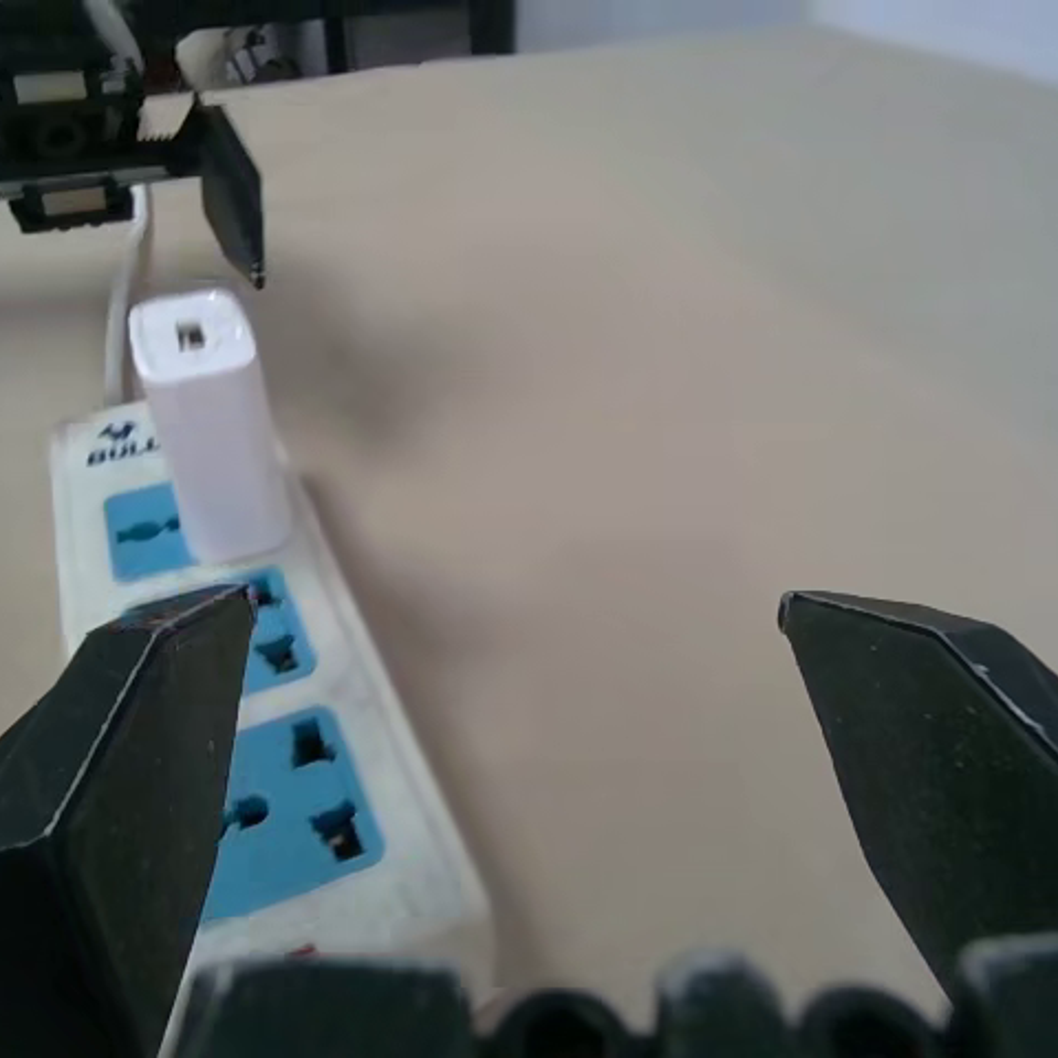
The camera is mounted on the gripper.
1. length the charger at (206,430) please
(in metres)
Based on the photo, the length of the charger at (206,430) is estimated at 0.061 m.
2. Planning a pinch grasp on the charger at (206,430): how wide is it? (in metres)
The estimated width of the charger at (206,430) is 0.024 m.
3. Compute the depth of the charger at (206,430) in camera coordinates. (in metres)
The charger at (206,430) lies at roughly 0.179 m from the camera.
